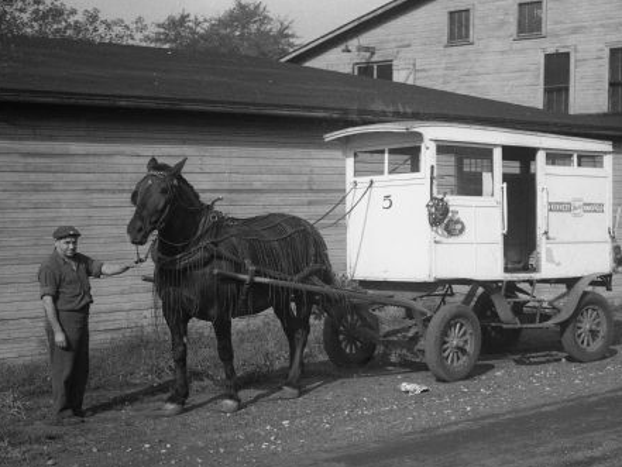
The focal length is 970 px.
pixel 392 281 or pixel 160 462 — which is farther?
pixel 392 281

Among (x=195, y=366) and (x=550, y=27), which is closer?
(x=195, y=366)

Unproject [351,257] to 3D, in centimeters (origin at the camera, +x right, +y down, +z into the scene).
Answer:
(53, 31, 1260)

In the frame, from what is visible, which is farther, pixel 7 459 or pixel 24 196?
pixel 24 196

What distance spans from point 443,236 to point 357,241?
139 cm

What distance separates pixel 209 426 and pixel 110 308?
4643 millimetres

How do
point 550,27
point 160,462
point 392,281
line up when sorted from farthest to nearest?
point 550,27
point 392,281
point 160,462

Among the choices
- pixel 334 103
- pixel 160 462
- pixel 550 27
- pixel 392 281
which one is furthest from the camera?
pixel 550 27

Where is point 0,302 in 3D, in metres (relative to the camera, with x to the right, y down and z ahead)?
(-4.00, 0.89, 12.62)

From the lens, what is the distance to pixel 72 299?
9705mm

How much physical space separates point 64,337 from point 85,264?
823mm

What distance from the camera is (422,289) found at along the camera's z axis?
1184 cm

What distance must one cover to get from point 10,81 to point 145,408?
498 cm

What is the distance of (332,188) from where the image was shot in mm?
16007

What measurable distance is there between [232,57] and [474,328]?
1035 cm

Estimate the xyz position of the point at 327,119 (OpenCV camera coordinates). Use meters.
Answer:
(0.27, -1.82, 15.52)

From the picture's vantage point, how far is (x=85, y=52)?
667 inches

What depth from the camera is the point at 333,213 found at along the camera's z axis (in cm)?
1610

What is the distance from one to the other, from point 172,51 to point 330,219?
5707 mm

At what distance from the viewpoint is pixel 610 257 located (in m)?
13.5

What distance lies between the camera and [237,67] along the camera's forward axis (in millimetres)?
18679

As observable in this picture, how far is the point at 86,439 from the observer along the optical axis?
9023mm

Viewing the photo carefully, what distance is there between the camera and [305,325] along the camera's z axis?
11.4m
